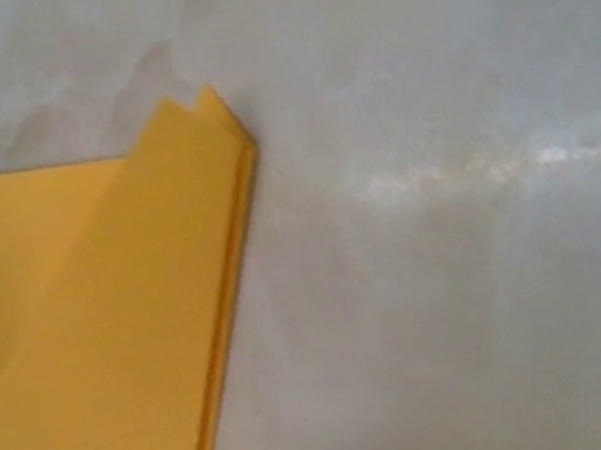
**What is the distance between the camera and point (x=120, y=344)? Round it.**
It's roughly 10 cm from the lens.

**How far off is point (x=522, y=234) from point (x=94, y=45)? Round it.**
Roughly 8 cm.

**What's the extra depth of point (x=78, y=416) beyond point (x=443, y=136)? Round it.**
3 cm farther.

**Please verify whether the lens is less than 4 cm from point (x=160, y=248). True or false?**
false

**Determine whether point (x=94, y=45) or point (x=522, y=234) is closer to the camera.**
Point (x=522, y=234) sits closer.

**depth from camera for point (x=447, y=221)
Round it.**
Maybe 8 cm.

